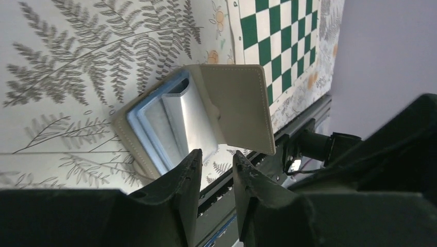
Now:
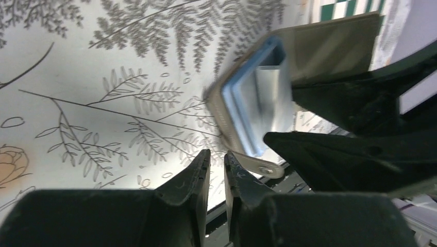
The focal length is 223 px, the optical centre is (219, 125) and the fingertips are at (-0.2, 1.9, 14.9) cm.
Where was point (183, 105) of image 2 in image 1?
[113, 133]
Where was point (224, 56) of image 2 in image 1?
[145, 84]
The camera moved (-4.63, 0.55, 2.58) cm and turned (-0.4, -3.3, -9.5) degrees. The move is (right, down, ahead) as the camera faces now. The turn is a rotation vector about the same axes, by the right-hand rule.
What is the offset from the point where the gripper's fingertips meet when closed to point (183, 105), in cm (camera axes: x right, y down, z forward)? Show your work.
Same point in image 1: (113, 133)
Lens distortion: small
Corrected for the turn = (113, 133) rotated by (0.4, 3.3, 9.5) degrees = (129, 115)
Disparity in x = 129 − 183 = -54 px
Pixels from centre = 129 − 219 = -90 px
Depth = (focal length × move right − pixels from centre × move ahead) ÷ disparity = (223 × (-4.63) − (-90) × 2.58) ÷ (-54) = (-1032.49 − (-232.2)) ÷ (-54) = -800.29 ÷ (-54) = 14.8 cm
Right of the camera = (x − centre x) × depth ÷ focal length = (183 − 219) × 14.8 ÷ 223 = -2.4 cm
Down from the camera = (y − centre y) × depth ÷ focal length = (105 − 125) × 14.8 ÷ 223 = -1.3 cm
From the fingertips = (right, down, depth) − fingertips = (-2.4, -1.3, 14.8) − (-0.2, 1.9, 14.9) = (-2.2, -3.2, -0.1) cm
Would closing now pinch that exact spot? no
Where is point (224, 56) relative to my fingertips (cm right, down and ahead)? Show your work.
Same point in image 1: (145, 84)
Lens distortion: small
Corrected for the turn = (145, 84) rotated by (0.4, 3.3, 9.5) degrees = (167, 73)
Disparity in x = 167 − 224 = -57 px
Pixels from centre = 167 − 219 = -52 px
Depth = (focal length × move right − pixels from centre × move ahead) ÷ disparity = (223 × (-4.63) − (-52) × 2.58) ÷ (-57) = (-1032.49 − (-134.16)) ÷ (-57) = -898.33 ÷ (-57) = 15.8 cm
Right of the camera = (x − centre x) × depth ÷ focal length = (224 − 219) × 15.8 ÷ 223 = 0.4 cm
Down from the camera = (y − centre y) × depth ÷ focal length = (56 − 125) × 15.8 ÷ 223 = -4.9 cm
From the fingertips = (right, down, depth) − fingertips = (0.4, -4.9, 15.8) − (-0.2, 1.9, 14.9) = (0.6, -6.8, 0.9) cm
Would closing now pinch that exact spot? no
